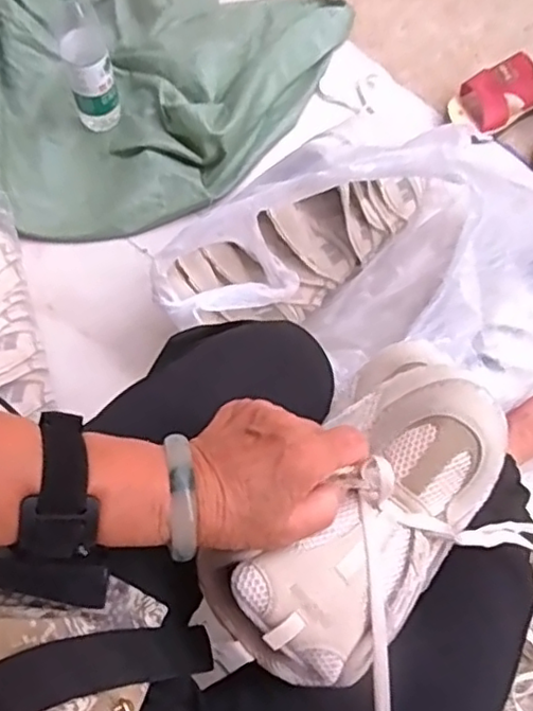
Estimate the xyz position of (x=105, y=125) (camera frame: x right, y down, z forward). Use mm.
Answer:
(-242, -336, 1017)

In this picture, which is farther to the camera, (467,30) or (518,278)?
(467,30)

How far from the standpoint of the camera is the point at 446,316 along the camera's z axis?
61.0cm

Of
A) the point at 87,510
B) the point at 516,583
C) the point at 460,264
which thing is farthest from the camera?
the point at 460,264

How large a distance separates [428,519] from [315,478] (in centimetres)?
9.4

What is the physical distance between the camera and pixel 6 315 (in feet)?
2.52

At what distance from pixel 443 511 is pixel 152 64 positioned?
0.84m

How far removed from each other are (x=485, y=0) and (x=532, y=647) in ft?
3.38

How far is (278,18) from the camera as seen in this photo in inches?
42.69

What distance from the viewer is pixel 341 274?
0.90 meters

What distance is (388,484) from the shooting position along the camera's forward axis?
0.37 metres

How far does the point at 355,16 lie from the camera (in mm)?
1141

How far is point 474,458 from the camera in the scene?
0.39 meters

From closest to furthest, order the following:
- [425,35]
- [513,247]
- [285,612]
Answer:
[285,612] < [513,247] < [425,35]

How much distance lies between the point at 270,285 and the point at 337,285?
165mm

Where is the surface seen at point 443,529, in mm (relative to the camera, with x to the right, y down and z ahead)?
(103, 103, 386)

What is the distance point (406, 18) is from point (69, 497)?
111.4 cm

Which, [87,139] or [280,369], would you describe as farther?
[87,139]

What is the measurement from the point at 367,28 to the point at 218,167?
37.7 centimetres

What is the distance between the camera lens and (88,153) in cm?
102.8

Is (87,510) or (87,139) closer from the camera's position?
(87,510)

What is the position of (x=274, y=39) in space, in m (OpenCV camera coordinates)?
(0.008, -0.463, 1.058)

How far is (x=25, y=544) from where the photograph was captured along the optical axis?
0.30m
